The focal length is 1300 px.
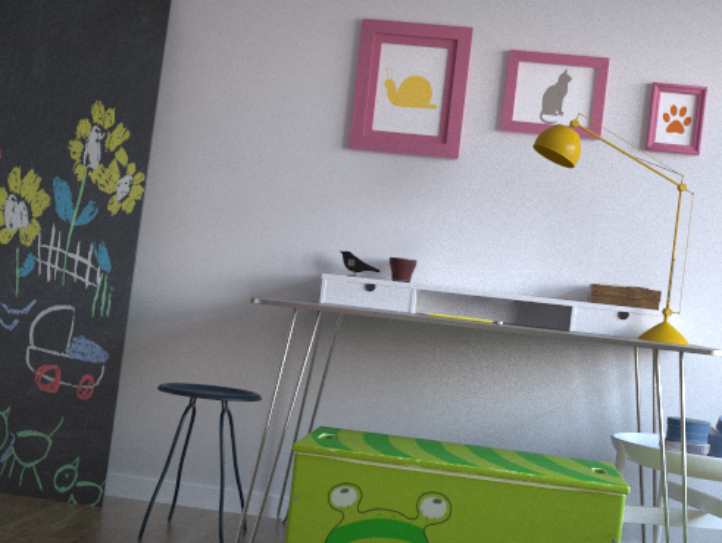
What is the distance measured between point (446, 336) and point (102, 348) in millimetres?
1157

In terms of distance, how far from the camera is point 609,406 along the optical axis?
170 inches

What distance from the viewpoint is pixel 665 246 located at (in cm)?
433

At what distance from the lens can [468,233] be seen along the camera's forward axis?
439cm

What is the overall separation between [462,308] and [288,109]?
90cm

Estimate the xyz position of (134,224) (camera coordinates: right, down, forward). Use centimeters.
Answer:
(-76, -16, 438)

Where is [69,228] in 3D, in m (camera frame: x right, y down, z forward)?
(-0.99, -0.14, 4.40)

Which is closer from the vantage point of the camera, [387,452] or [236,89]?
[387,452]

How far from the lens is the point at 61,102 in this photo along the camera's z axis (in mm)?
4455

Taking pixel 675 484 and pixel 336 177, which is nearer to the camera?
pixel 675 484

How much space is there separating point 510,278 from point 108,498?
5.15ft

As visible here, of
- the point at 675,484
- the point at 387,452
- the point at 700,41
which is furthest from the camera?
the point at 700,41

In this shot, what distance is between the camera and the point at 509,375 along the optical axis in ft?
14.3

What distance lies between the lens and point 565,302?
13.6ft

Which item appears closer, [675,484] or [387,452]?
[387,452]

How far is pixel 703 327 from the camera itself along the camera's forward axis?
4.31 m

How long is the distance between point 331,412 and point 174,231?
830 mm

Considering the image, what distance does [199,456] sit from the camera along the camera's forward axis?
14.7ft

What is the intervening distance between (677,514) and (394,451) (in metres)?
1.05

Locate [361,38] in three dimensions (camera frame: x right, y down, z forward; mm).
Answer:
(-1, -785, 4431)

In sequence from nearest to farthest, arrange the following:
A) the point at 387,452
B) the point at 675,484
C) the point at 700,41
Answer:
1. the point at 387,452
2. the point at 675,484
3. the point at 700,41

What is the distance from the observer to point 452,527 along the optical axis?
123 inches

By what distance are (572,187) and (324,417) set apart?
1.14 metres
